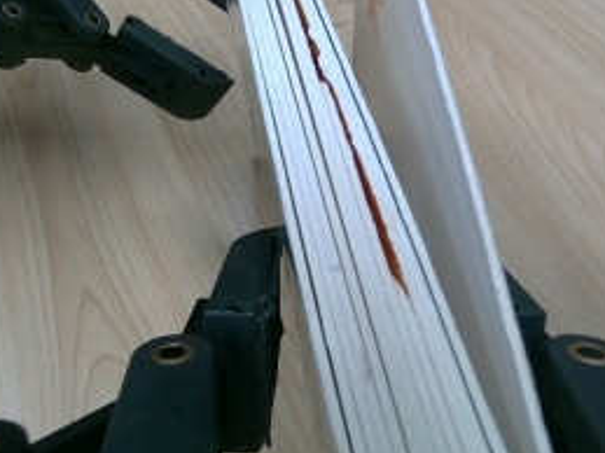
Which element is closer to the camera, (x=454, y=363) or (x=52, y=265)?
(x=454, y=363)

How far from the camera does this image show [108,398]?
0.178 metres

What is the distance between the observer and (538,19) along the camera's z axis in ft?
0.956

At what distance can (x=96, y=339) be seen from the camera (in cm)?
19.1

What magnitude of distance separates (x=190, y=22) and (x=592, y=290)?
0.840 feet

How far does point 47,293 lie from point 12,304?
1.4 centimetres

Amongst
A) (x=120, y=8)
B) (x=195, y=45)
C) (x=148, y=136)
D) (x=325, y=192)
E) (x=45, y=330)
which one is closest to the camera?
(x=325, y=192)

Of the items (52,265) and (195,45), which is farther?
(195,45)

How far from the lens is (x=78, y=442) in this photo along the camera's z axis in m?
0.063

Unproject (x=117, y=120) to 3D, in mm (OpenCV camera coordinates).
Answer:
(-93, -54, 259)

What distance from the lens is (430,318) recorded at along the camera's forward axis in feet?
0.220

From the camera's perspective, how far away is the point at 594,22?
28.8 cm

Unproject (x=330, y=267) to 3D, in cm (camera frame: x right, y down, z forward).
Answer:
(0.4, 0.6, 7.3)

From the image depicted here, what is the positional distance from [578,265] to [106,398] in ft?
0.611

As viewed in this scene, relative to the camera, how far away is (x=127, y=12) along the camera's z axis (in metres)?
0.313

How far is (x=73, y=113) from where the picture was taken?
0.263m

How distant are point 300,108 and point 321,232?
2.6cm

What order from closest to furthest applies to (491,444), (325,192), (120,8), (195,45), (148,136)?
(491,444)
(325,192)
(148,136)
(195,45)
(120,8)

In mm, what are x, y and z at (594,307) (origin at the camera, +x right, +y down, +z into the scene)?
(111, 31, 189)

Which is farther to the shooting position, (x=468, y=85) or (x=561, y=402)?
(x=468, y=85)

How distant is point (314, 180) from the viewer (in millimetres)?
82

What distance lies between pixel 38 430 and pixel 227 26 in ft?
0.760

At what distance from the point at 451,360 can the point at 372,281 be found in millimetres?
15
